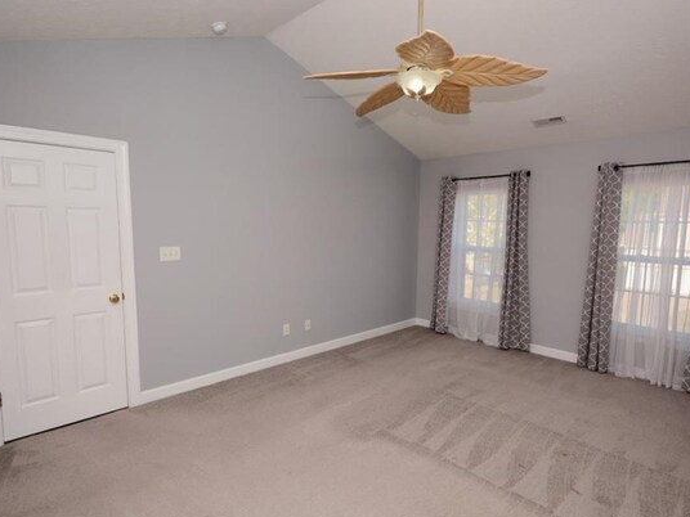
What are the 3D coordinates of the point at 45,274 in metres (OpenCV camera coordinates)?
(-2.05, 0.11, 2.64)

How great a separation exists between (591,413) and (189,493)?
9.79ft

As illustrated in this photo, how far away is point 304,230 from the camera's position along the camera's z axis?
4.09 m

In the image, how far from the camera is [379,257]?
499 cm

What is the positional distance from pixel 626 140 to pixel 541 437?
2.99 meters

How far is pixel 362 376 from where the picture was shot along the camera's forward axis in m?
3.72

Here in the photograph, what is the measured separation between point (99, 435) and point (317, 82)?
3656mm

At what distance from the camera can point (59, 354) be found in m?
2.74

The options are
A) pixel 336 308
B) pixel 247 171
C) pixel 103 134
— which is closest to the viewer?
pixel 103 134

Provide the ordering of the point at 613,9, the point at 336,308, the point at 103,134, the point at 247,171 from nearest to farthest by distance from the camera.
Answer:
1. the point at 613,9
2. the point at 103,134
3. the point at 247,171
4. the point at 336,308

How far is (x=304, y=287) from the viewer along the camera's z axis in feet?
13.6

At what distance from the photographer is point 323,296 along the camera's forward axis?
172 inches

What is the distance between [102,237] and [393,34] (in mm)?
2739

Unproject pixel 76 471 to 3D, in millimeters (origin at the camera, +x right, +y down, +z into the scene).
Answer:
(-1598, 1270, 2276)

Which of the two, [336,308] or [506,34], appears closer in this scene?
[506,34]

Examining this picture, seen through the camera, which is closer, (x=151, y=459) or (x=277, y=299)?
(x=151, y=459)

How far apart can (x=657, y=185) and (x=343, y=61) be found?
10.4 feet

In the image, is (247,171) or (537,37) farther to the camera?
(247,171)

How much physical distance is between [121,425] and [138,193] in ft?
5.69

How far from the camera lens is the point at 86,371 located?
286 centimetres

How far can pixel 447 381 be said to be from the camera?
3.62 m

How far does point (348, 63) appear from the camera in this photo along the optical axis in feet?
11.9

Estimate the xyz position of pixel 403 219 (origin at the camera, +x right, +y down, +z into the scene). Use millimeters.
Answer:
(818, -545, 5269)
